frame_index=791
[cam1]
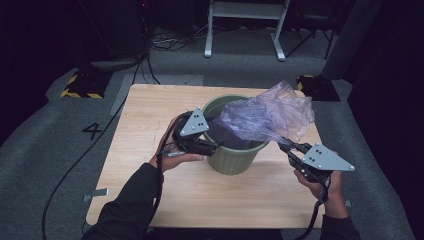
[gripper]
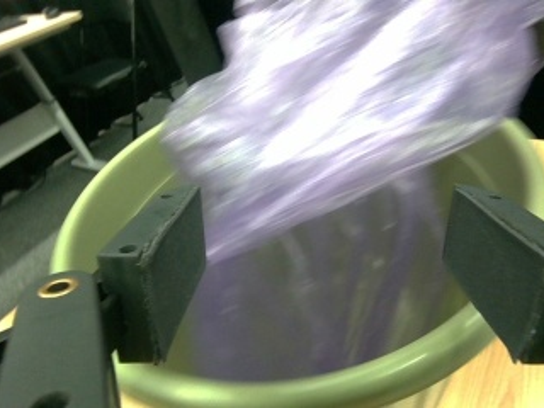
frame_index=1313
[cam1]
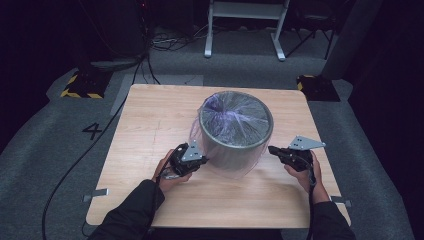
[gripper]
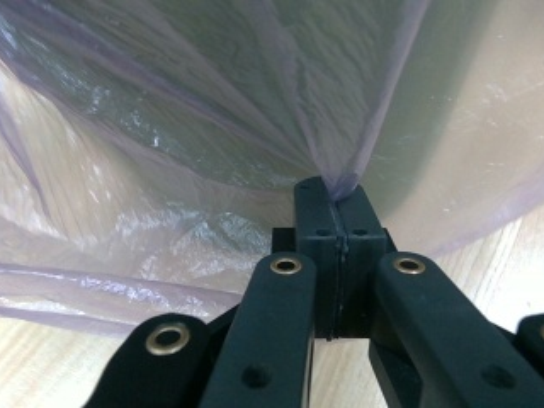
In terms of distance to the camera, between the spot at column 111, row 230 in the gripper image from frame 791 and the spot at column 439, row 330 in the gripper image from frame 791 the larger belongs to the spot at column 111, row 230 in the gripper image from frame 791.
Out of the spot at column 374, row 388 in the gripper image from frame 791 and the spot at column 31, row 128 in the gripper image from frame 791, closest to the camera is the spot at column 374, row 388 in the gripper image from frame 791.
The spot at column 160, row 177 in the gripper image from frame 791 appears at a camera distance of 0.239 m.
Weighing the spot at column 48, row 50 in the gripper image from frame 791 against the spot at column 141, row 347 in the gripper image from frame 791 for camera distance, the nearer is the spot at column 141, row 347 in the gripper image from frame 791.
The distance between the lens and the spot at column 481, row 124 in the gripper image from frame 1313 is 0.172 m.
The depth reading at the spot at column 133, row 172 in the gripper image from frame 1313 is 0.170 m.
